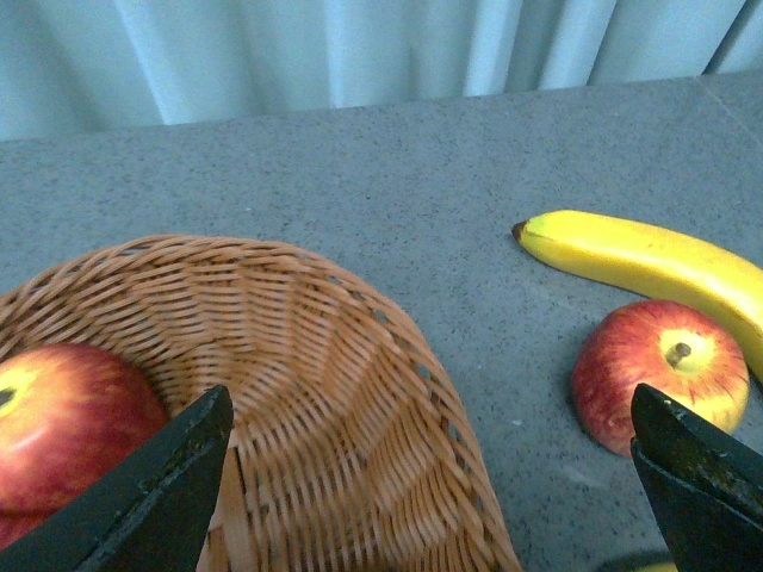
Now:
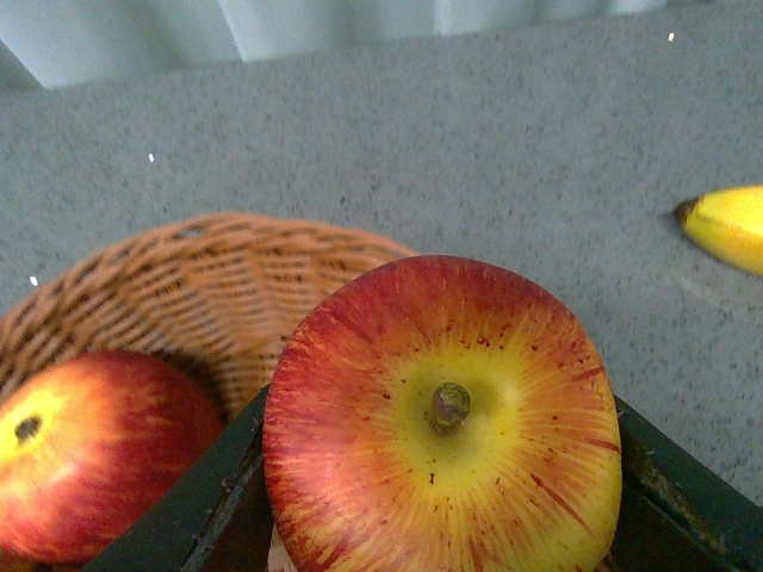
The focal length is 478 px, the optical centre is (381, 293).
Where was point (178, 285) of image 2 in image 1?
[122, 294]
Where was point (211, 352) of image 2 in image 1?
[148, 357]
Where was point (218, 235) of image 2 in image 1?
[158, 251]
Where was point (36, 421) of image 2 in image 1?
[9, 392]
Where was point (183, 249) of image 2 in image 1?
[127, 264]
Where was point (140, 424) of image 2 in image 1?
[102, 391]
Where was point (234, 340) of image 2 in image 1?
[170, 344]
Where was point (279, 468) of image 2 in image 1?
moved
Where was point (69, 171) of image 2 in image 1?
out of view
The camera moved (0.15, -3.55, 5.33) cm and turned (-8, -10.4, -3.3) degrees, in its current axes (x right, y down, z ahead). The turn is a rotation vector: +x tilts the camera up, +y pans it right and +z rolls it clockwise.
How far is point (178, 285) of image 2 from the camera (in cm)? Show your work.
Match in image 1: (122, 294)
Lens distortion: small
With the camera's turn undone = (122, 294) rotated by (8, 10.4, 3.3) degrees = (225, 218)
Parallax in y = 218 - 285 = -67 px
Pixels from centre = 218 - 293 = -75 px
Depth = (focal length * move down - pixels from centre * move ahead) / parallax = (478 * (-3.55) - (-75) * 5.33) / (-67) = (-1696.9 - (-399.75)) / (-67) = -1297.15 / (-67) = 19.4 cm
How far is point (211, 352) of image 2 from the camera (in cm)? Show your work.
Match in image 1: (148, 357)
Lens distortion: small
With the camera's turn undone = (148, 357) rotated by (8, 10.4, 3.3) degrees = (248, 278)
Parallax in y = 278 - 352 = -74 px
Pixels from centre = 278 - 293 = -15 px
Depth = (focal length * move down - pixels from centre * move ahead) / parallax = (478 * (-3.55) - (-15) * 5.33) / (-74) = (-1696.9 - (-79.95)) / (-74) = -1616.95 / (-74) = 21.9 cm
